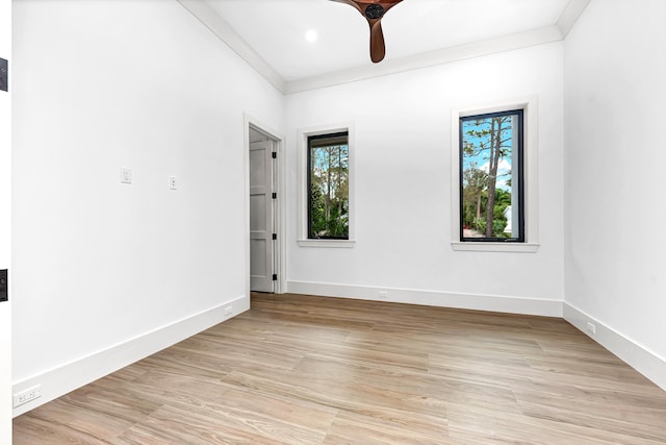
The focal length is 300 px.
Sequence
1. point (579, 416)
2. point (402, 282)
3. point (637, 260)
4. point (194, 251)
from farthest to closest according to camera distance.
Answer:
1. point (402, 282)
2. point (194, 251)
3. point (637, 260)
4. point (579, 416)

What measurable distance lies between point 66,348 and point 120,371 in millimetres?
374

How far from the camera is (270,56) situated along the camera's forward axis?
356 cm

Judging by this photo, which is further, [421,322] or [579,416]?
[421,322]

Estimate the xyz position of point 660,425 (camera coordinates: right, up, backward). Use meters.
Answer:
(1.54, -0.96, -1.42)

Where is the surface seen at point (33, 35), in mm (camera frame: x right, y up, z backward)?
(-1590, 990, -1602)

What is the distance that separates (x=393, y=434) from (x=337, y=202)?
3040 mm

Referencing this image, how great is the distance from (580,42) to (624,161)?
4.48 feet

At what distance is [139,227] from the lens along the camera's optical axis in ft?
7.17

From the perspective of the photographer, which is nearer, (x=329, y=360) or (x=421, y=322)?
(x=329, y=360)

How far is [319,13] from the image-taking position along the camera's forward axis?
9.39 feet

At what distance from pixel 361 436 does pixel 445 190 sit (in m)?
2.76

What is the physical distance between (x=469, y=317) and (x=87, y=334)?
10.4 feet

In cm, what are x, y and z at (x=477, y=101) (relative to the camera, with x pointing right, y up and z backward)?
(162, 135, -338)

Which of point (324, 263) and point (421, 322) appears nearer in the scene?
point (421, 322)

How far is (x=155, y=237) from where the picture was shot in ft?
7.55

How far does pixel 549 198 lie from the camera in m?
3.10

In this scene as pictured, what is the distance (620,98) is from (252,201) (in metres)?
3.91

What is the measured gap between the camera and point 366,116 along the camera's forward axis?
3822mm

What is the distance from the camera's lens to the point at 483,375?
1901mm

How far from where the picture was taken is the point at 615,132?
220 cm

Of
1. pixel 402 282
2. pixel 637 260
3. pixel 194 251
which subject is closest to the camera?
pixel 637 260

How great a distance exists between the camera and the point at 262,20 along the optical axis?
296 cm
